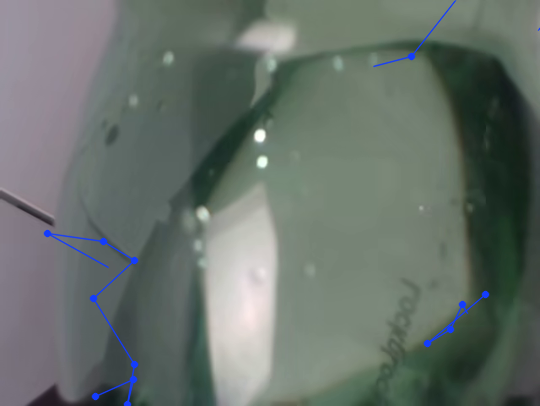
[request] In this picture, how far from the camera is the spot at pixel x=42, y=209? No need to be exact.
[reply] around 379 mm
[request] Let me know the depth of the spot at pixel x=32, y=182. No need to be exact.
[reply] around 378 mm
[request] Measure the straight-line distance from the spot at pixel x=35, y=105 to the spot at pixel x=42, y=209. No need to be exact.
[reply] around 76 mm
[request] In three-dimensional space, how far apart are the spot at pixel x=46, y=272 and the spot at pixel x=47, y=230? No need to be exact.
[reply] around 32 mm
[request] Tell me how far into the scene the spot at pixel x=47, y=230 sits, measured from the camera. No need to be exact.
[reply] around 381 mm
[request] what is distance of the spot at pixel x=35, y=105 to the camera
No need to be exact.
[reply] around 377 mm
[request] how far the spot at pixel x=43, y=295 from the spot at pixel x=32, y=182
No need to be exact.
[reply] around 86 mm
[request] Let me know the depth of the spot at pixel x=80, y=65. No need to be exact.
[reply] around 377 mm
